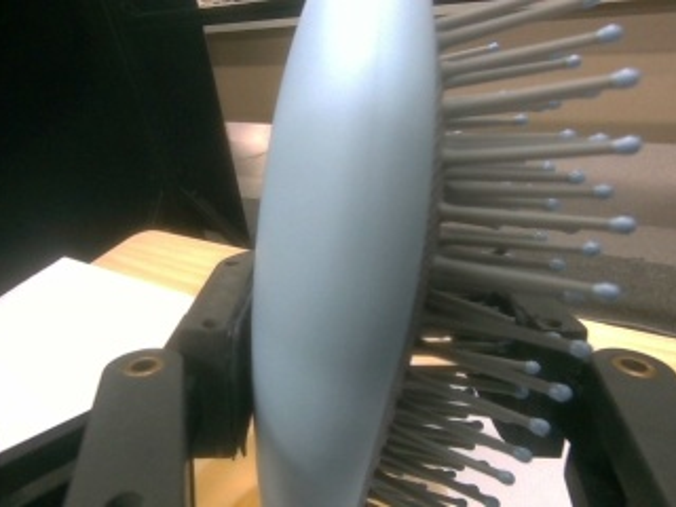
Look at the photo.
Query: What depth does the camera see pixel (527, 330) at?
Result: 2.9 inches
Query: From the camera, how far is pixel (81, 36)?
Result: 45.8 inches
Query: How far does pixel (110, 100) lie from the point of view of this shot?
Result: 49.5 inches
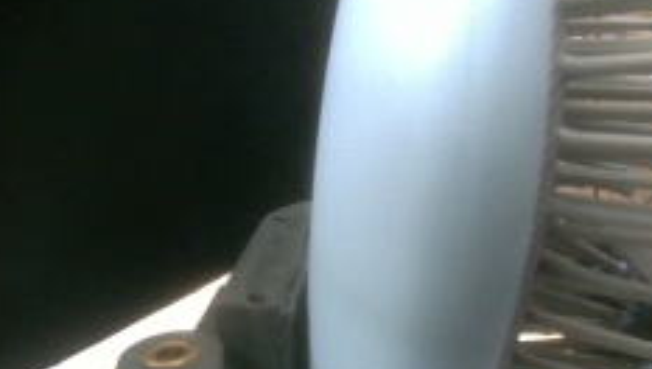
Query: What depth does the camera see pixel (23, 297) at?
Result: 47.8 inches
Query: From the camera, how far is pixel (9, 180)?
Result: 46.1 inches
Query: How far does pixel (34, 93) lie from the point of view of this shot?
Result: 46.5 inches
